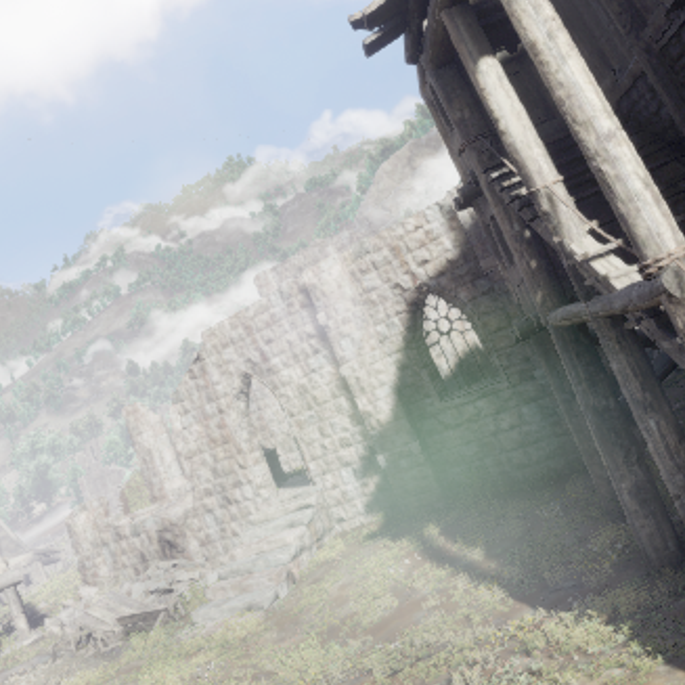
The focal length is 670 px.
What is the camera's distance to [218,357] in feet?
74.1

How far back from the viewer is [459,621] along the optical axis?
13.2 metres

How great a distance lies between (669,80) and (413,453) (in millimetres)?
12231

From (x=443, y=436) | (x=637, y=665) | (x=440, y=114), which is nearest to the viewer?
(x=637, y=665)

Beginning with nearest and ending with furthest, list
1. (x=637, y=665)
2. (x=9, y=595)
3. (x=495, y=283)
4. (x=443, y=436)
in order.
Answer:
(x=637, y=665), (x=495, y=283), (x=443, y=436), (x=9, y=595)

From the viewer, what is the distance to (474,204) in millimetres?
13999

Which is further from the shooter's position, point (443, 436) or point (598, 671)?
point (443, 436)

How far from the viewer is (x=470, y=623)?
1277cm

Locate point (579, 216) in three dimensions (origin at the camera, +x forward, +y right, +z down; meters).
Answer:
(8.69, 2.84, -1.62)

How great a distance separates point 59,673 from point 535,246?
16.5 m

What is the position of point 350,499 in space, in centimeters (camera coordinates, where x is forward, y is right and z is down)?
(2092, 5, 445)

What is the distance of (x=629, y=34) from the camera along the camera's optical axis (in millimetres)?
9547

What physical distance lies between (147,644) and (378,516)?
703cm

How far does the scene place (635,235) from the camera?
7.04 m

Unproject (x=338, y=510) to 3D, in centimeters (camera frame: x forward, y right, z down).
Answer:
(2115, -32, 481)

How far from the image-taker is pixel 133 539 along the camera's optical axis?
25335 mm

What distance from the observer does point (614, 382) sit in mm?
17918

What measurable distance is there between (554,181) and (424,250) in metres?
9.64

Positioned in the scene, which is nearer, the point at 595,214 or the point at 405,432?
the point at 595,214

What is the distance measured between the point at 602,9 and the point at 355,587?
520 inches

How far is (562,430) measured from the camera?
709 inches

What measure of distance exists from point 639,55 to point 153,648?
16.3 m

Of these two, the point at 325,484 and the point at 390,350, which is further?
the point at 325,484
